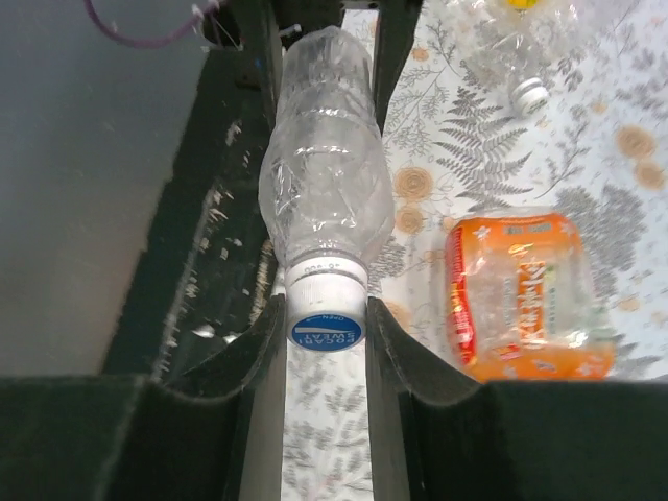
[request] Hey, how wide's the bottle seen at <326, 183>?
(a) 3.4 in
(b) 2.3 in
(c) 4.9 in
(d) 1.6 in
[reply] b
